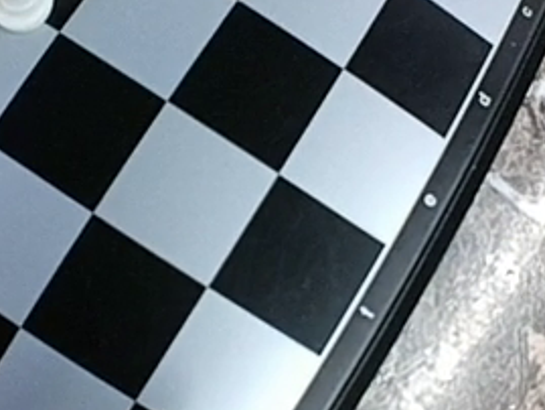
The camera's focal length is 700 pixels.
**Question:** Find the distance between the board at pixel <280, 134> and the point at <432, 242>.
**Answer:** It's about 0.047 metres.

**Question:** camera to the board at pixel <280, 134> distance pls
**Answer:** Somewhere near 0.167 metres.

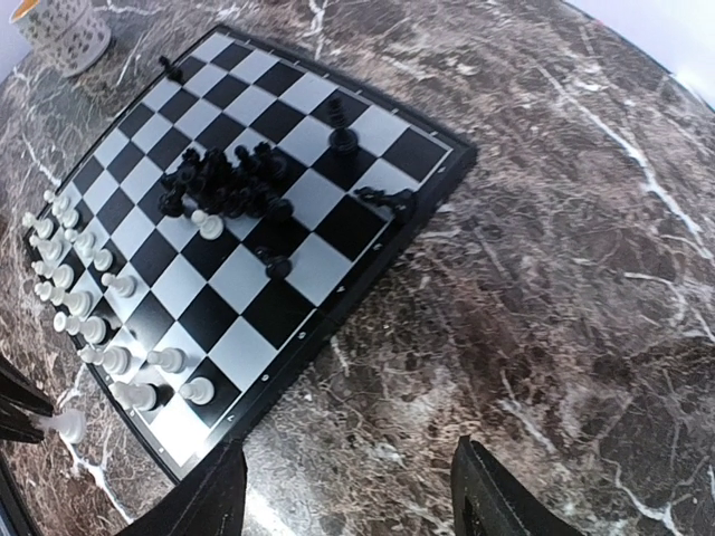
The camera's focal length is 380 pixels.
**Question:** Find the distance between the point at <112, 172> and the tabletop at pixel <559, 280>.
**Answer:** It's about 0.341 metres.

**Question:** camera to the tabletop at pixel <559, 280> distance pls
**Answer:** Somewhere near 0.210 metres.

